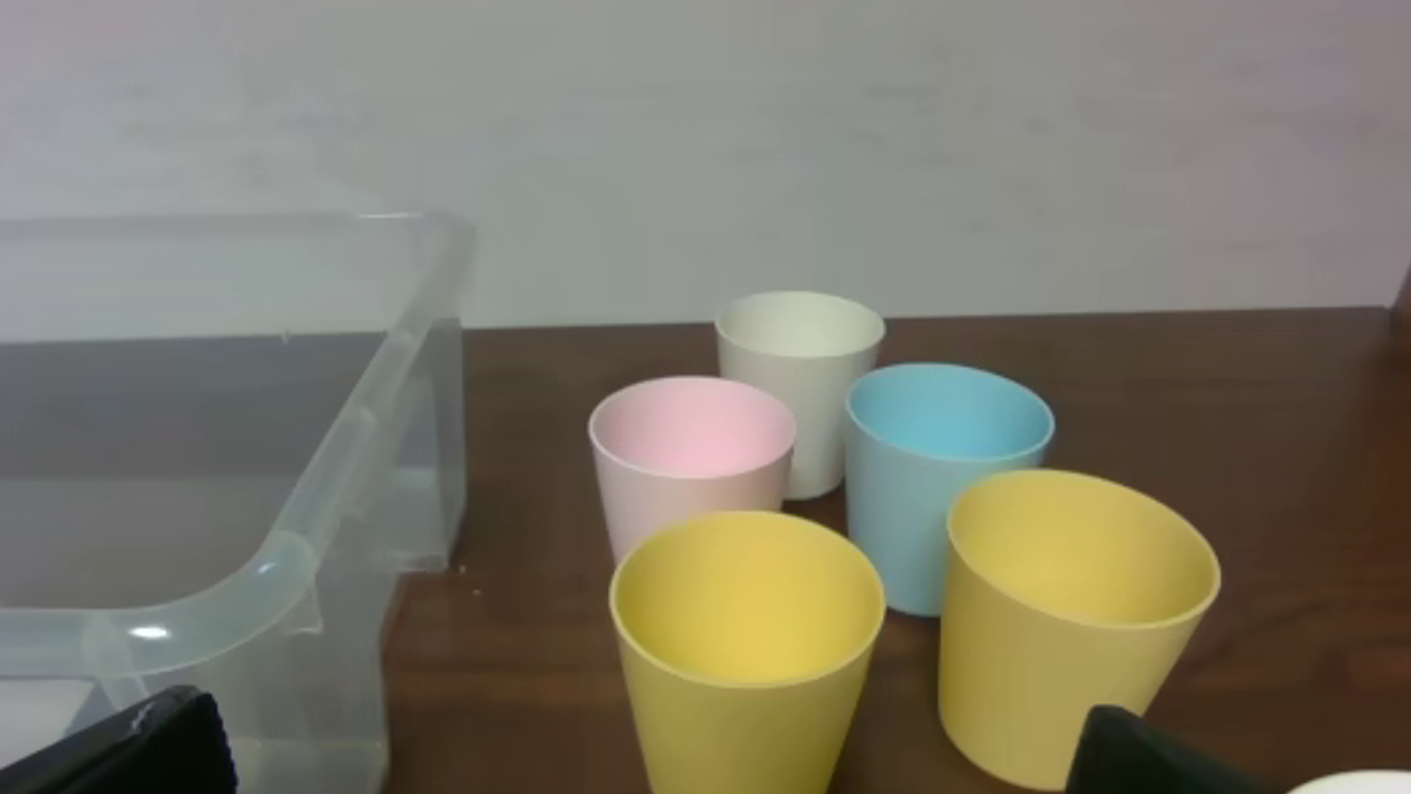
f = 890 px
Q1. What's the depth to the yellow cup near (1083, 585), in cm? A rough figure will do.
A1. 30 cm

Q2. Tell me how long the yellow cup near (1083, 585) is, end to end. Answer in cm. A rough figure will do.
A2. 10 cm

